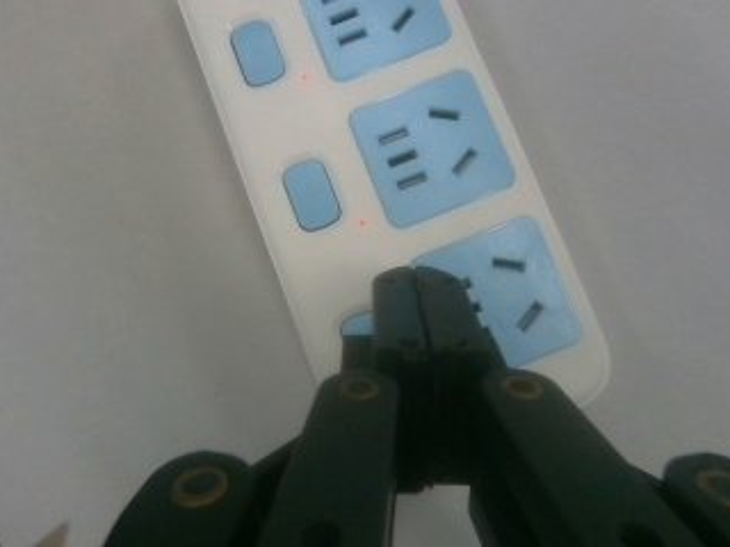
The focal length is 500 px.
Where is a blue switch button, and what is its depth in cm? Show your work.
Pixel: (254, 39)
Endpoints: (237, 60), (276, 47)
Apparent size = sqrt((276 - 237)**2 + (60 - 47)**2) = 41 px
Actual size ~ 1.1 cm
Distance = focal length * actual size / apparent size = 500 * 1.1 / 41 = 13.4 cm
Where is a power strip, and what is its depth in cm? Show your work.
Pixel: (388, 176)
Endpoints: (268, 243), (521, 150)
Apparent size = sqrt((521 - 268)**2 + (243 - 150)**2) = 270 px
Actual size ~ 6.9 cm
Distance = focal length * actual size / apparent size = 500 * 6.9 / 270 = 12.8 cm
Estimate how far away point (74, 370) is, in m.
0.154
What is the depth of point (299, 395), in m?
0.151
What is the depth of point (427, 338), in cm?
8.0
